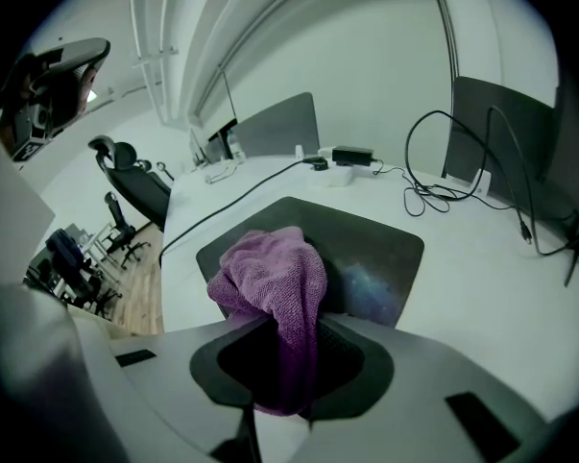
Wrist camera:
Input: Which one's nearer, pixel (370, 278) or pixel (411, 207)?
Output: pixel (370, 278)
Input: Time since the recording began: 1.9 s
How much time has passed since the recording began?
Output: 1.9 seconds have passed since the recording began.
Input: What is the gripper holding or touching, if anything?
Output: The gripper appears to be holding a purple cloth between its dark fingers.
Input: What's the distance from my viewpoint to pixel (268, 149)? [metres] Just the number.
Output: 0.745
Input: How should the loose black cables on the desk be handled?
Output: Lift them gently without yanking, so they don't snag or pull on whatever they are connected to.
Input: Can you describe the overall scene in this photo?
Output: The photo looks over a white desk in an office-like room, with a dark mat, a purple cloth, black cables and dark panels along the back. Office chairs stand on a wooden floor off to the left. The view is tilted and has dark, rounded corners.
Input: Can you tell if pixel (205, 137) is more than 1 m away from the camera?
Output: yes
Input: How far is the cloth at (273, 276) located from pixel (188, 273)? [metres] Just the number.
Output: 0.152
